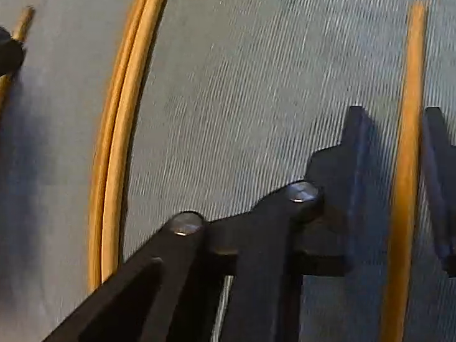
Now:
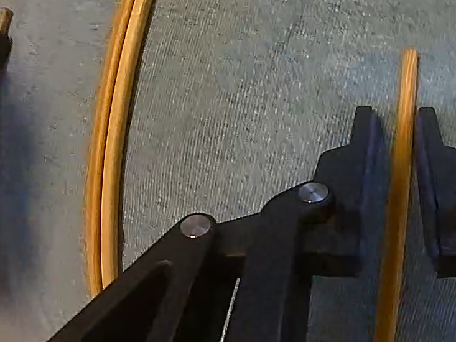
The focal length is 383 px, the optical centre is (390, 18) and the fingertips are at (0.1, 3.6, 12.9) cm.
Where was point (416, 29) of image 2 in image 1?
out of view
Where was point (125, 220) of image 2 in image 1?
[127, 218]
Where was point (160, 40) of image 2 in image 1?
[172, 24]
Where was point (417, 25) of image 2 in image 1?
out of view
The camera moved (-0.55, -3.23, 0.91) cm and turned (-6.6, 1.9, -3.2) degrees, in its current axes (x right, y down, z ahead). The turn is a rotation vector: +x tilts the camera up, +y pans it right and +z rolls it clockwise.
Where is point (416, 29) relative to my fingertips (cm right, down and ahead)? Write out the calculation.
Same point in image 1: out of view, so can't triangulate
Estimated depth ≈ 13.8 cm
Right of the camera = (x − centre x) × depth ÷ focal length = (416 − 390) × 13.8 ÷ 383 = 0.9 cm
Down from the camera = (y − centre y) × depth ÷ focal length = (29 − 18) × 13.8 ÷ 383 = 0.4 cm
Offset = (right, down, depth) − fingertips = (0.9, 0.4, 13.8) − (0.1, 3.6, 12.9) = (0.8, -3.2, 0.9) cm
Is that point where the fingertips would close? no
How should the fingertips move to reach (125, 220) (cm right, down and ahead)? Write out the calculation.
Same point in image 1: (127, 218)
Lens distortion: too large to triangulate
Estimated depth ≈ 11.3 cm
Right of the camera ≈ -10.9 cm
Down from the camera ≈ 8.4 cm
Offset = (right, down, depth) − fingertips = (-10.9, 8.4, 11.3) − (0.1, 3.6, 12.9) = (-11.0, 4.8, -1.6) cm
Is that point where the fingertips would close? no
